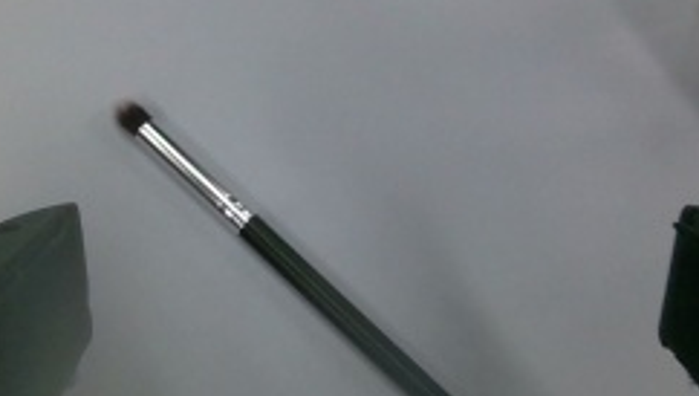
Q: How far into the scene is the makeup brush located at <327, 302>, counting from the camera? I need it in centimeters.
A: Estimated at 16cm.
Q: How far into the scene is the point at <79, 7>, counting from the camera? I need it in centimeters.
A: Estimated at 18cm.
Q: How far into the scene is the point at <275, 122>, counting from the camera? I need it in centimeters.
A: Estimated at 18cm.
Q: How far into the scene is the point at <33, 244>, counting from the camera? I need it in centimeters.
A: Estimated at 7cm.
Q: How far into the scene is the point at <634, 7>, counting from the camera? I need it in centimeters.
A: Estimated at 19cm.
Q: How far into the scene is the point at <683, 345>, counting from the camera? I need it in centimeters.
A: Estimated at 9cm.
